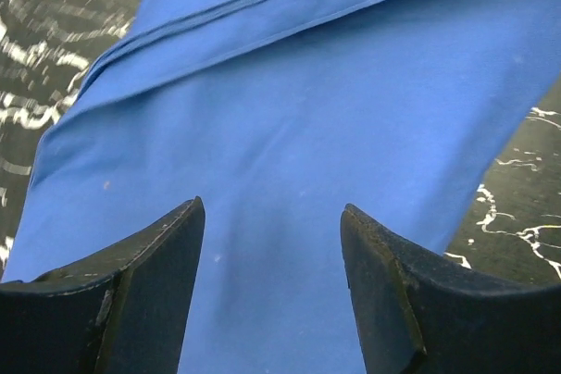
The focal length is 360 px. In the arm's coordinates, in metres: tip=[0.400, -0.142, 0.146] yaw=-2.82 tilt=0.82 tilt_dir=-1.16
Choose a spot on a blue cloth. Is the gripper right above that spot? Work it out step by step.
Blue cloth: pixel (383, 108)
Spot straight below the gripper: (286, 186)
Gap right in the picture ≈ 0.064 m
Gap up in the picture ≈ 0.053 m
Picture right, in the arm's axes = (cos(yaw), sin(yaw)) = (cos(-2.82), sin(-2.82)) = (-0.949, -0.316)
Picture up, in the arm's axes = (-sin(yaw), cos(yaw)) = (0.316, -0.949)
Move = gap right × picture right + gap up × picture up = 0.064 × (-0.949, -0.316) + 0.053 × (0.316, -0.949) = (-0.044, -0.071) m
Goal = tip + move = (0.400, -0.142) + (-0.044, -0.071) = (0.356, -0.213) m
Length of the move = √((-0.044)² + (-0.071)²) = 0.084 m
Lined up (within 0.02 m)? 0.084 ≥ 0.02, so no
